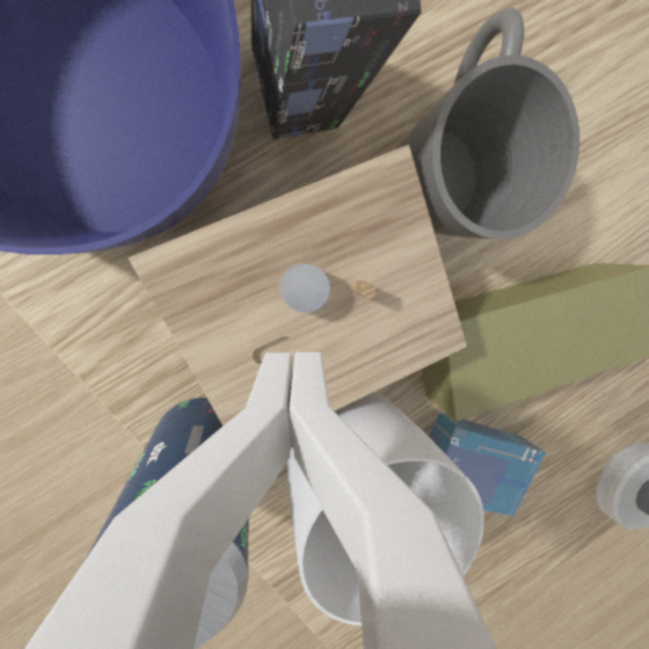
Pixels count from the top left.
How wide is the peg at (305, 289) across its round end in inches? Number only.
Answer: 0.9
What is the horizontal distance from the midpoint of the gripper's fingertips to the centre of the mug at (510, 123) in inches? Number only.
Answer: 5.9
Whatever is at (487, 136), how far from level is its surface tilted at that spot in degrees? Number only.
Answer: 82
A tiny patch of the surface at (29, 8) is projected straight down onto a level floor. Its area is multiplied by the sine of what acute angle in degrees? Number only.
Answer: 90
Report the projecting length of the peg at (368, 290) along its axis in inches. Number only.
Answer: 0.7
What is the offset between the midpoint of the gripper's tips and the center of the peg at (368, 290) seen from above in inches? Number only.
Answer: 1.8
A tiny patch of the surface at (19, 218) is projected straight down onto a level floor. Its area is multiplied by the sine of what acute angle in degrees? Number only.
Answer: 14
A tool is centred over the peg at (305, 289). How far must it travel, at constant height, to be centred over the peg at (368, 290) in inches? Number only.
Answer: 1.1
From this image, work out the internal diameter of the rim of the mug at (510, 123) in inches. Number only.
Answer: 3.1
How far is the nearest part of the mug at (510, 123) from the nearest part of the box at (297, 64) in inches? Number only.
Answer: 1.4
